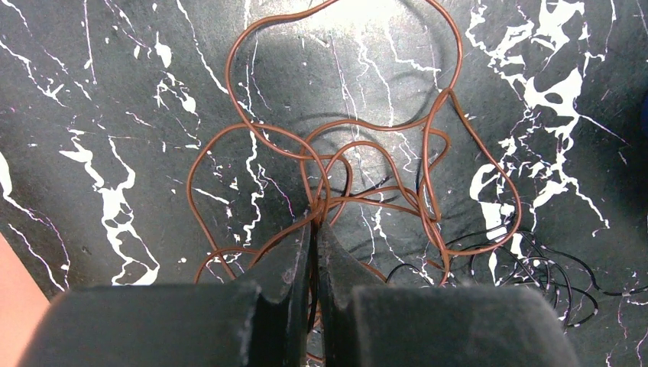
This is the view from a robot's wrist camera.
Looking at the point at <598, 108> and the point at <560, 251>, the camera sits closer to the point at <598, 108>.
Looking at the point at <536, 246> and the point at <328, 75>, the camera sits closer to the point at <328, 75>.
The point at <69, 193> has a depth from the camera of 6.2 inches.
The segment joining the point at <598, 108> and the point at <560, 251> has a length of 3.2 inches.
